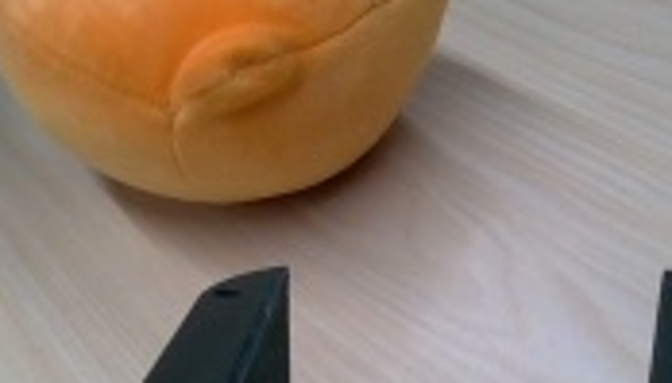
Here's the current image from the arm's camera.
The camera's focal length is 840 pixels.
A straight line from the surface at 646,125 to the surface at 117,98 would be 16.8 cm long.
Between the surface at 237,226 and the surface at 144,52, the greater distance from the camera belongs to the surface at 237,226.
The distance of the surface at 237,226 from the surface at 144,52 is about 7.4 cm.
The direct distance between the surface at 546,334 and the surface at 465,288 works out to 2.8 cm.
